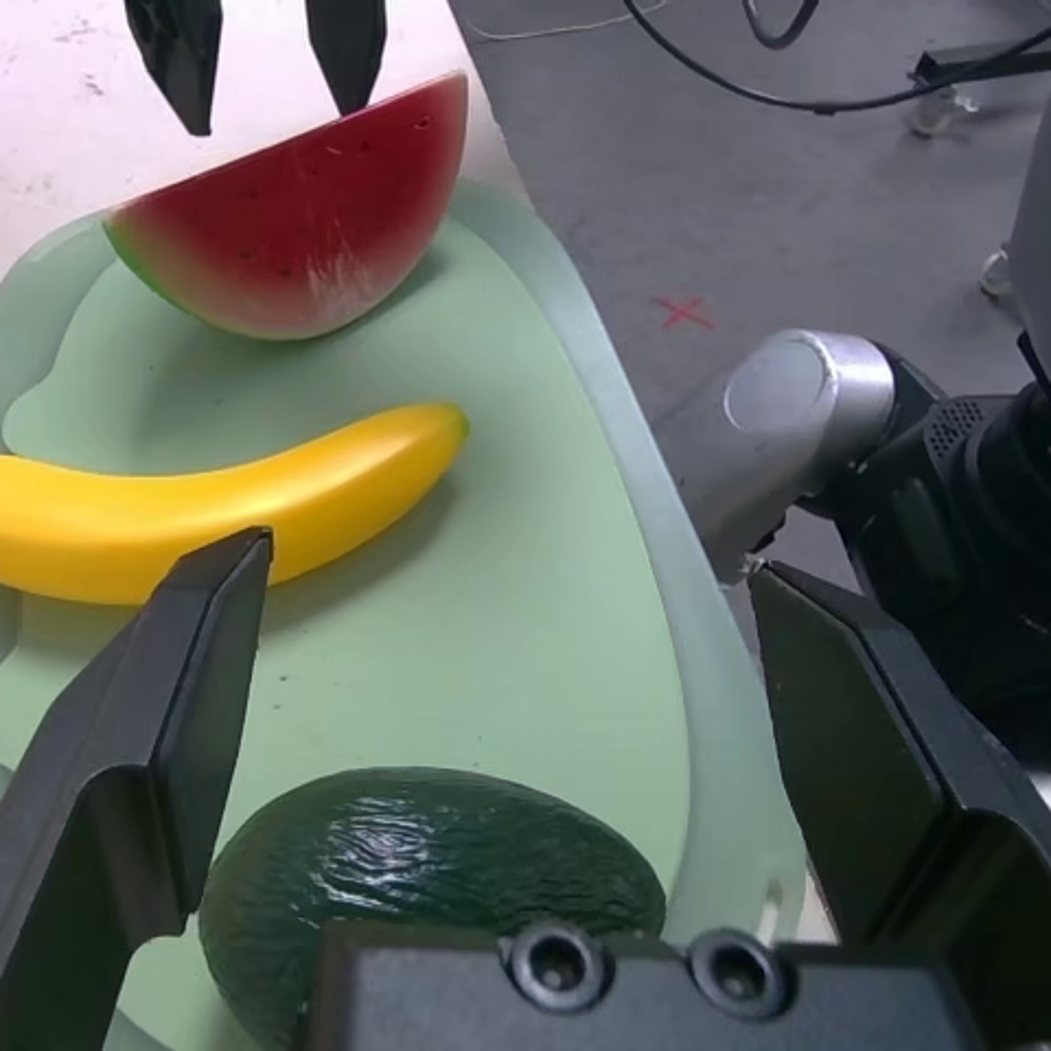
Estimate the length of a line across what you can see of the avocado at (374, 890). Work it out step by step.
Physical size ~ 7.3 cm
Edges: (203, 948), (593, 818)
Apparent size = sqrt((593 - 203)**2 + (948 - 818)**2) = 411 px
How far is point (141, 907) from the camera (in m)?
0.086
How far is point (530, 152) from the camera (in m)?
1.722
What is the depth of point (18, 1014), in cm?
6.3
